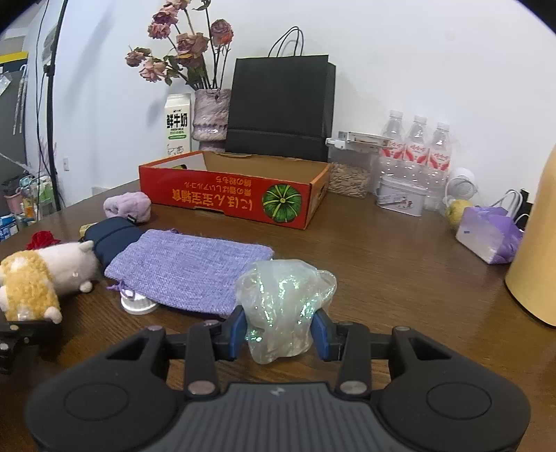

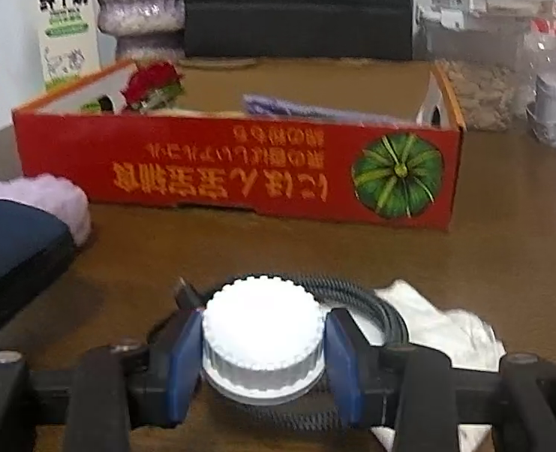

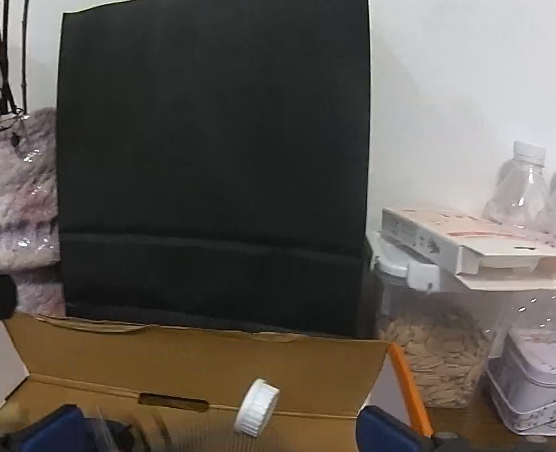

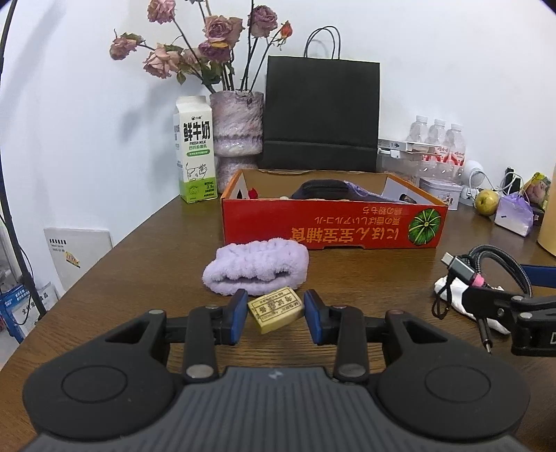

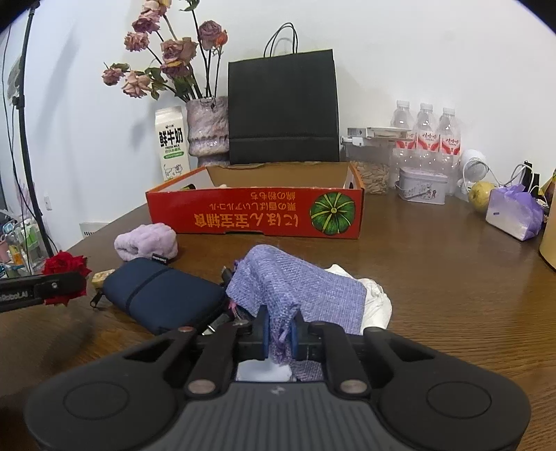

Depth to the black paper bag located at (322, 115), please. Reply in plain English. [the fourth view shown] The camera sees the black paper bag located at (322, 115) at a depth of 513 millimeters.
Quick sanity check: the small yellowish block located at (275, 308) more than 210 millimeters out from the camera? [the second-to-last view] No.
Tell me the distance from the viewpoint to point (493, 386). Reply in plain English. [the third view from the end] The depth of point (493, 386) is 314 millimeters.
